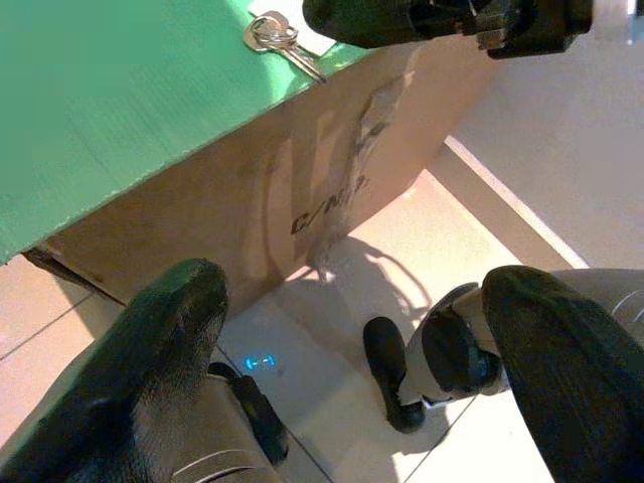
Input: I'm checking: the cardboard box at pixel (303,200) further than 100 cm from the camera? (Y/N)
Output: N
Input: Does the surface at (152,63) lie beyond 30 cm of the camera? (Y/N)
Output: N
Input: is the surface at (469,378) further away than 15 cm from cam
(Y/N)
Output: Y
